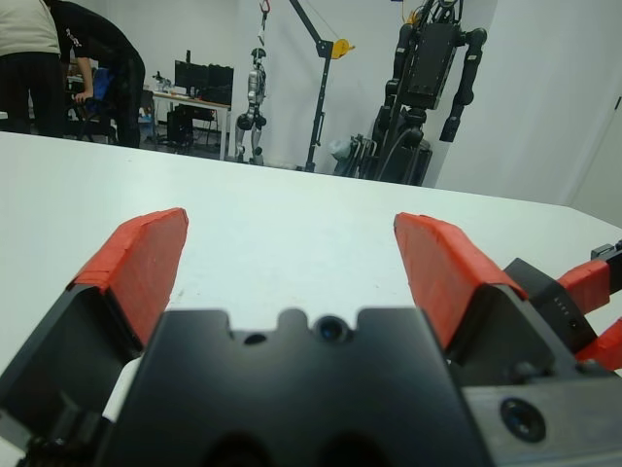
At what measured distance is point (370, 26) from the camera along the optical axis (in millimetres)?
2022

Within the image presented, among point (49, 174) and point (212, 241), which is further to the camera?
point (49, 174)

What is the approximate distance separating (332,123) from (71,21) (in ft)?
5.614

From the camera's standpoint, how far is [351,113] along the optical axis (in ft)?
7.359

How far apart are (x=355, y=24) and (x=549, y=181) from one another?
1.704 m

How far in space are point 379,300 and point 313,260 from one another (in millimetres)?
79

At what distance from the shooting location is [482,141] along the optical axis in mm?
1856

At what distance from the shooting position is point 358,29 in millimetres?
2028

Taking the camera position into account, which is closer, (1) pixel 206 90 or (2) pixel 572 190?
(2) pixel 572 190

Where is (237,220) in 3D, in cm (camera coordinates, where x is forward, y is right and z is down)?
(36.1, -6.9, -3.1)

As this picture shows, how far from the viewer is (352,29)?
2026 mm

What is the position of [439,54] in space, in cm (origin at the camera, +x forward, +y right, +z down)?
(101.1, 50.9, -66.4)

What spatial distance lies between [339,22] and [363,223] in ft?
7.178

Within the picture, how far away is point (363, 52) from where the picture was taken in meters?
2.081

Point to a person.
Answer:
(53,58)

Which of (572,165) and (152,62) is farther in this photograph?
(152,62)

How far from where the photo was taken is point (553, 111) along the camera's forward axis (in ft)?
5.823

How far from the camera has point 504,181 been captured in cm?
196.1
